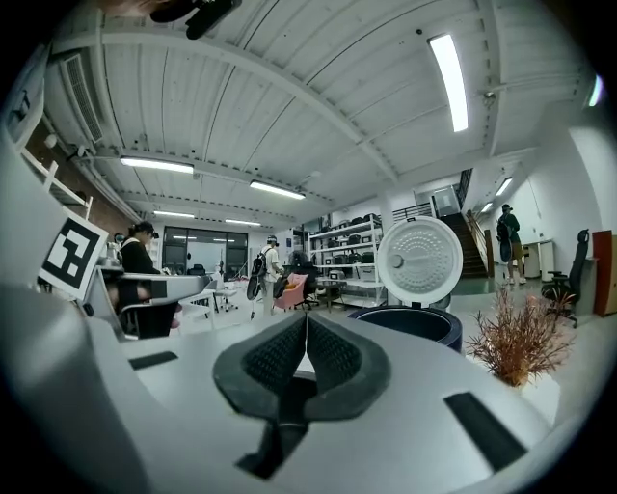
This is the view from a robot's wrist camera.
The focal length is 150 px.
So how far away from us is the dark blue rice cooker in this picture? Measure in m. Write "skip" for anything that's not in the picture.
0.32 m.

